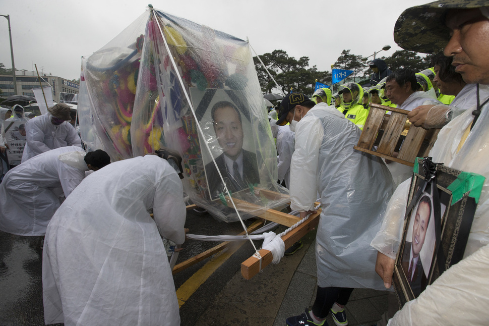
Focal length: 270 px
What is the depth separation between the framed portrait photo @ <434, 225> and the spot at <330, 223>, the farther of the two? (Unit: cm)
About 74 centimetres.

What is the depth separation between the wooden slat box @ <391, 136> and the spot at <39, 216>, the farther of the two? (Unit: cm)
About 116 centimetres.

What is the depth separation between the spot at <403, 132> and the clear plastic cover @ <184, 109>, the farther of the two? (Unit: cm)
About 40 centimetres.

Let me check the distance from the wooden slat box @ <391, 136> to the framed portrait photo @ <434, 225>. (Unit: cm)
About 74 centimetres.

